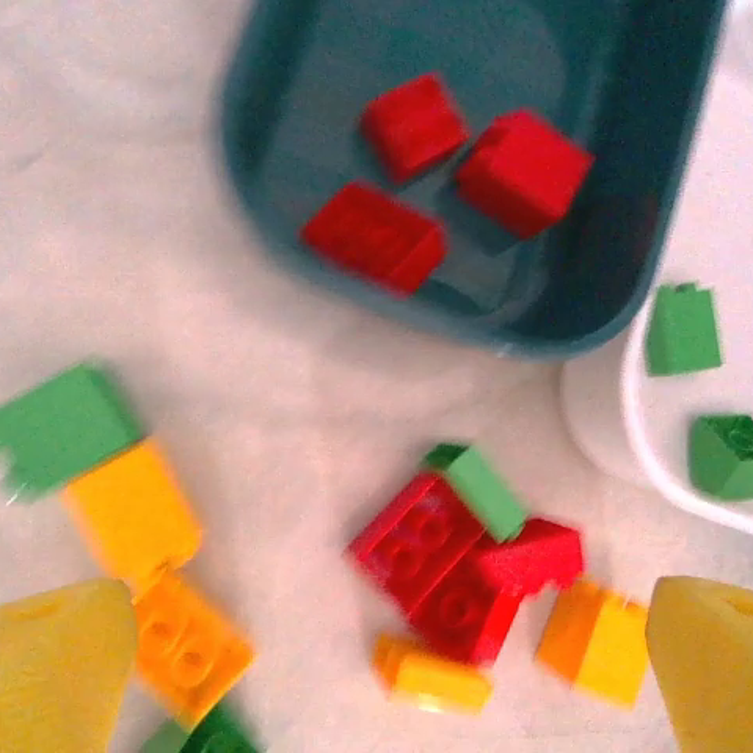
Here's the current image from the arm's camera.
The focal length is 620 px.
Operator: To put the green lego located at (736, 461) on the opposite side of the red plastic building brick located at (413, 124) in the camera's view, should it be moved right or left?
Robot: left
Operator: Suppose this photo were printed on window glass so it reads correctly from indoors. Seen from indoors, is the red plastic building brick located at (413, 124) to the right or left of the green lego located at (736, 461)?
Robot: left
